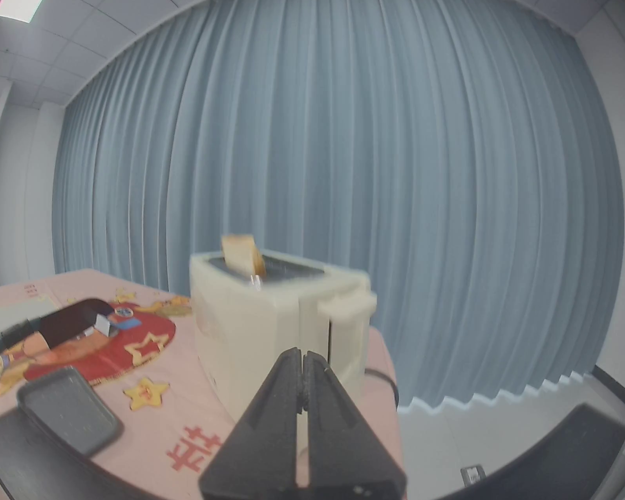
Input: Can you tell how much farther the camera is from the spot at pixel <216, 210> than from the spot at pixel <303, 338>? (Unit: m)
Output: 0.895 meters.
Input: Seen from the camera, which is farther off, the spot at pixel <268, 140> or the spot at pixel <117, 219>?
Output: The spot at pixel <117, 219>.
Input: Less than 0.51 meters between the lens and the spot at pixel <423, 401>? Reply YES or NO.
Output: NO.
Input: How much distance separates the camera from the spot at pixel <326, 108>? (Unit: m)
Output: 0.868 meters.
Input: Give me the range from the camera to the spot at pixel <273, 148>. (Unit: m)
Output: 0.903 meters.
